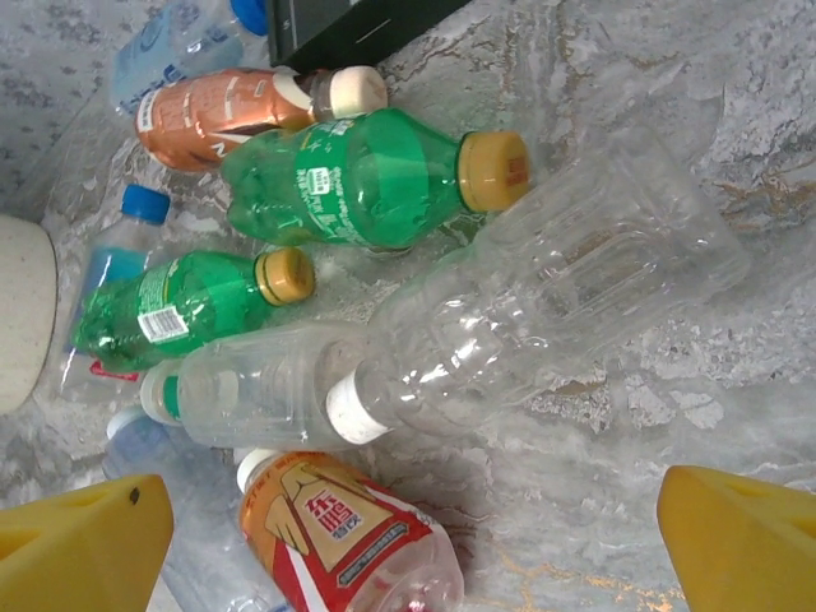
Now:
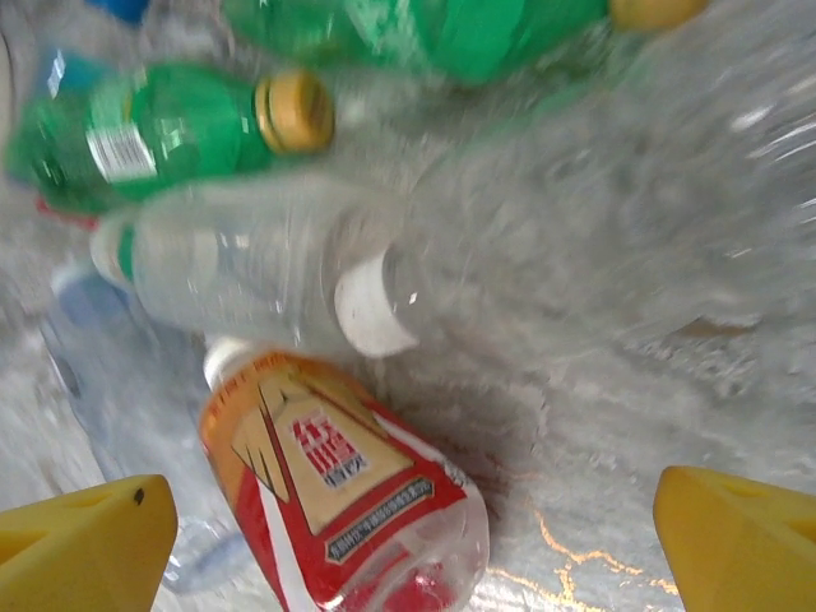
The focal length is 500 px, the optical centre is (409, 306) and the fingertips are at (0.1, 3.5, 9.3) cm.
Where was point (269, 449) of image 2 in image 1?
[292, 522]
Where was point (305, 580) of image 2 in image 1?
[325, 603]
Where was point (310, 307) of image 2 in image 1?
[310, 415]
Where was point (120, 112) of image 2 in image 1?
[160, 291]
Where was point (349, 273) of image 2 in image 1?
[334, 387]
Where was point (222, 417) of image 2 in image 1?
[256, 507]
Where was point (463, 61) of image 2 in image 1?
[390, 237]
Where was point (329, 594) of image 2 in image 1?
[342, 608]
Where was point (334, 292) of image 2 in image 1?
[325, 402]
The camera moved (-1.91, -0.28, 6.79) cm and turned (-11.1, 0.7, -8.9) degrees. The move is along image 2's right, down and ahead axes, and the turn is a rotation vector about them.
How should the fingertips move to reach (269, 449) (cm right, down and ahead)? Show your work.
Match in image 1: (292, 522)
Lens distortion: small
Without the rotation = (292, 522) rotated by (11.1, -0.7, 8.9) degrees = (269, 396)
Disparity in y = 396 - 449 = -53 px
Pixels from centre = 396 - 306 = 90 px
Depth = (focal length × move down - pixels from centre × move ahead) / disparity = (500 × (-0.28) - 90 × 6.79) / (-53) = (-140 - 611.1) / (-53) = -751.1 / (-53) = 14.2 cm
Right of the camera = (x - centre x) × depth / focal length = (269 - 409) × 14.2 / 500 = -4.0 cm
Down from the camera = (y - centre y) × depth / focal length = (449 - 306) × 14.2 / 500 = 4.1 cm
From the fingertips = (right, down, depth) - fingertips = (-4.0, 4.1, 14.2) - (0.1, 3.5, 9.3) = (-4.1, 0.6, 4.9) cm
If I closed now, would that point be between the fingertips? no
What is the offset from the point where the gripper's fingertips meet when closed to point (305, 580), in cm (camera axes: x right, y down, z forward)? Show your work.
Match in image 1: (325, 603)
Lens distortion: small
Without the rotation = (325, 603) rotated by (11.1, -0.7, 8.9) degrees = (292, 470)
Disparity in y = 470 - 580 = -110 px
Pixels from centre = 470 - 306 = 164 px
Depth = (focal length × move down - pixels from centre × move ahead) / disparity = (500 × (-0.28) - 164 × 6.79) / (-110) = (-140 - 1113.56) / (-110) = -1253.56 / (-110) = 11.4 cm
Right of the camera = (x - centre x) × depth / focal length = (305 - 409) × 11.4 / 500 = -2.4 cm
Down from the camera = (y - centre y) × depth / focal length = (580 - 306) × 11.4 / 500 = 6.2 cm
From the fingertips = (right, down, depth) - fingertips = (-2.4, 6.2, 11.4) - (0.1, 3.5, 9.3) = (-2.5, 2.7, 2.1) cm
If I closed now, would that point be between the fingertips? no
